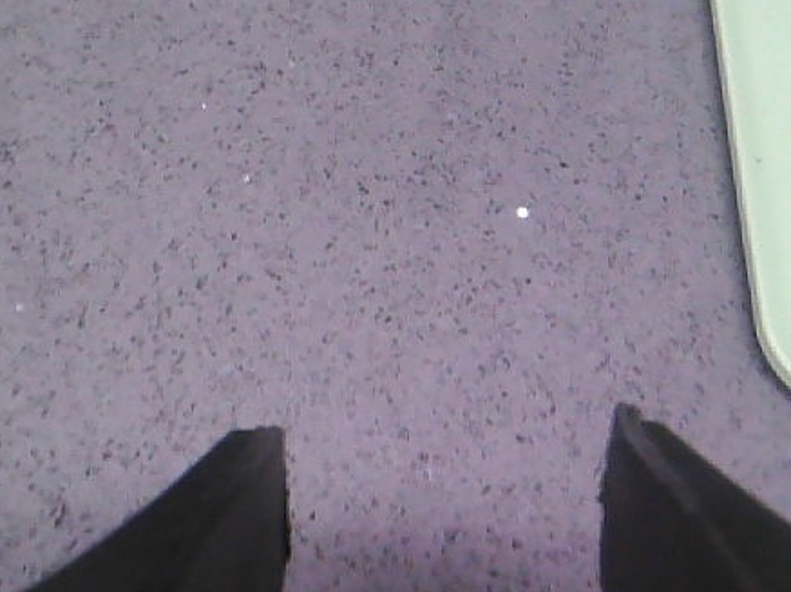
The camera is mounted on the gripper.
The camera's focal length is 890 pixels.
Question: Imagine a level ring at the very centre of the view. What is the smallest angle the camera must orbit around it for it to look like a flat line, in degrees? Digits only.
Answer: 59

